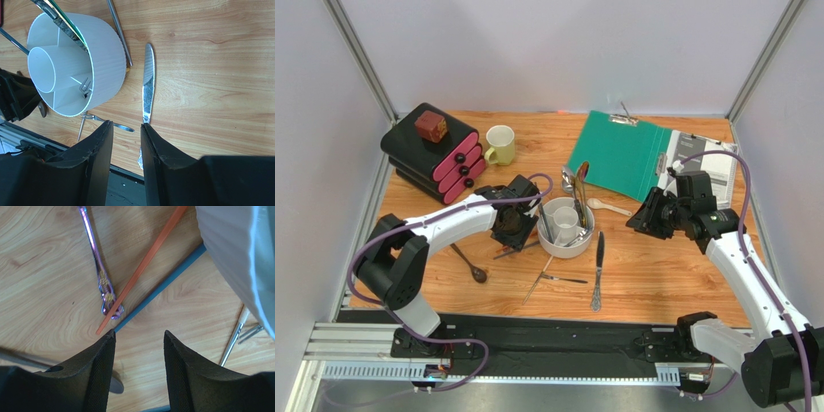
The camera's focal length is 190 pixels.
Prompt: If you want to line up with the holder near 75,68, is it a left or a right move?
Response: left

Prompt: Could you estimate how far the silver fork near 123,127 is from the fingertips of the gripper? (Unit: centimeters)
Response: 20.9

Prompt: How far should the end effector advance along its axis to be level with the holder near 75,68? (Unit: centimeters)
Response: 11.8

Prompt: In this image, is the silver knife near 148,85 less than 9 centimetres from the tips of the fingers?
Response: no

